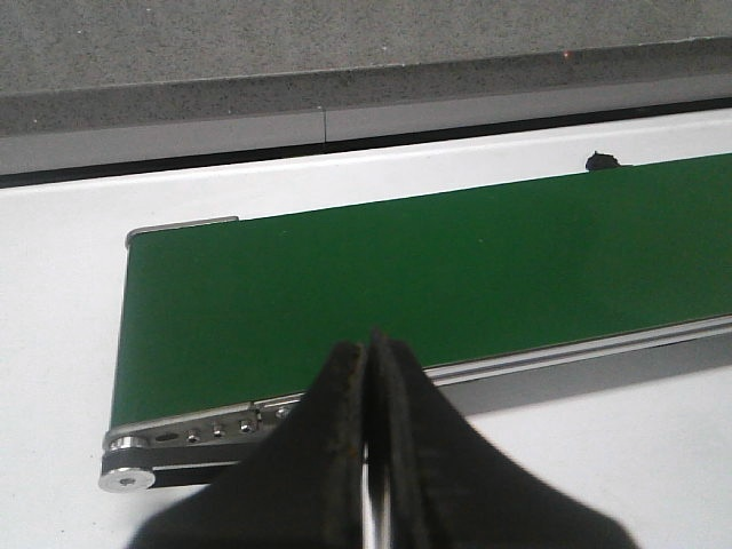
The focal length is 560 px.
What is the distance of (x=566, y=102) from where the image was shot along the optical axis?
59.7 centimetres

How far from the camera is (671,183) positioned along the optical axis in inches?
17.36

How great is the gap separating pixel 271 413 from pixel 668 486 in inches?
9.76

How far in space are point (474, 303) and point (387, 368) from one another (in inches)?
10.63

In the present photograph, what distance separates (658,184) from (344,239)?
0.25 meters

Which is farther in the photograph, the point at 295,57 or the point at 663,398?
the point at 295,57

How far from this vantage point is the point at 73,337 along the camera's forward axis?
0.42m

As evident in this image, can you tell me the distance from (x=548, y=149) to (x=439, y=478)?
56.4cm

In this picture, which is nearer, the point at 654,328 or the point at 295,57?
the point at 654,328

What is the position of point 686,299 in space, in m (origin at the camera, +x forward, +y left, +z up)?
(0.366, -0.207, -0.032)

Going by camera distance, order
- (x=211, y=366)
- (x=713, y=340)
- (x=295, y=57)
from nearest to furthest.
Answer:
1. (x=211, y=366)
2. (x=713, y=340)
3. (x=295, y=57)

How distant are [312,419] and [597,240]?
36.3 cm

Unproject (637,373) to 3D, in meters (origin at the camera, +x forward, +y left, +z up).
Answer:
(0.403, -0.193, -0.089)

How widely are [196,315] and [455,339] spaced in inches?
6.45

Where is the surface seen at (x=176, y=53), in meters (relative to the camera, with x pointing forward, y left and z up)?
(0.523, 0.176, 0.181)

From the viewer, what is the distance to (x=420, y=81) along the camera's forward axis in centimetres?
53.5

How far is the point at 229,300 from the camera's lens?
0.36 m

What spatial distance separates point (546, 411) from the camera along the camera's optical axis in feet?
1.26

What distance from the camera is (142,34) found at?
0.55 m

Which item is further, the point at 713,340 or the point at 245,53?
the point at 245,53

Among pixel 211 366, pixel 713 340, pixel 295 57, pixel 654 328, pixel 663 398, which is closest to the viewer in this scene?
pixel 211 366

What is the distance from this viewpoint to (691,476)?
35.3cm

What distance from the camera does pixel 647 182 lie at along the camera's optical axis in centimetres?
44.1
